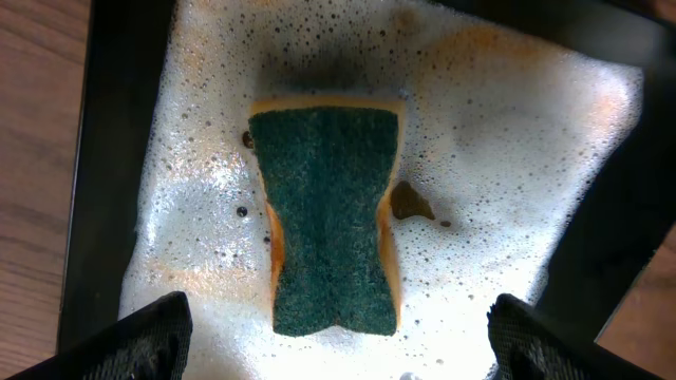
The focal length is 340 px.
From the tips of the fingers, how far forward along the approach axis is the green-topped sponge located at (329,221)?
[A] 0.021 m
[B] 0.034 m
[B]
